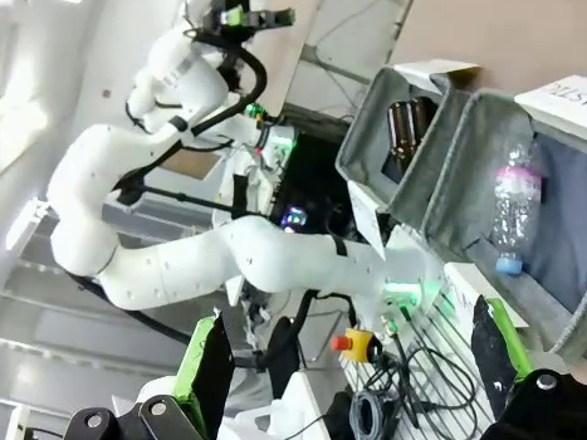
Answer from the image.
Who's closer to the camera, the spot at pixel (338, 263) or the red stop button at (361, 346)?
spot at pixel (338, 263)

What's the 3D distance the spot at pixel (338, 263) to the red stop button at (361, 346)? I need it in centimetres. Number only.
26.5

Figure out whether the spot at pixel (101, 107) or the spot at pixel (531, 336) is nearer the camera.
spot at pixel (531, 336)

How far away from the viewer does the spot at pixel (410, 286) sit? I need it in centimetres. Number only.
89.8

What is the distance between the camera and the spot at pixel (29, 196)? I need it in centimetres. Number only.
412.8

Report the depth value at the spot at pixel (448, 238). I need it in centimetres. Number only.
60.5

